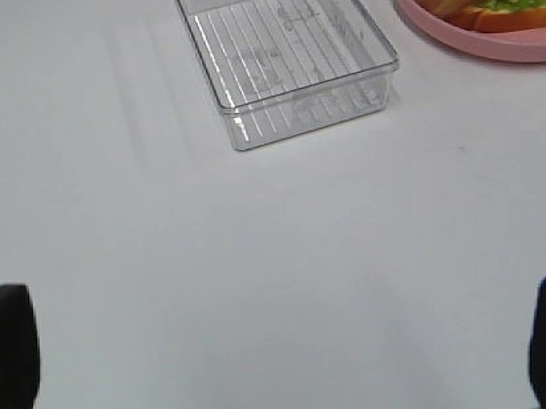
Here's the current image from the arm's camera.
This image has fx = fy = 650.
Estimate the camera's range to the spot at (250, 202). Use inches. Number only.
17.6
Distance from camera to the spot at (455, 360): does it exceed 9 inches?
Yes
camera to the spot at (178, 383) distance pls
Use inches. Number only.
14.8
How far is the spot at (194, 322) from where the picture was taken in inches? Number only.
15.6
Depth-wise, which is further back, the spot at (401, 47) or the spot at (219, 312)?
spot at (401, 47)
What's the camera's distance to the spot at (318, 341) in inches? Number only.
15.1
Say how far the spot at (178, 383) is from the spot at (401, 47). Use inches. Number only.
12.5
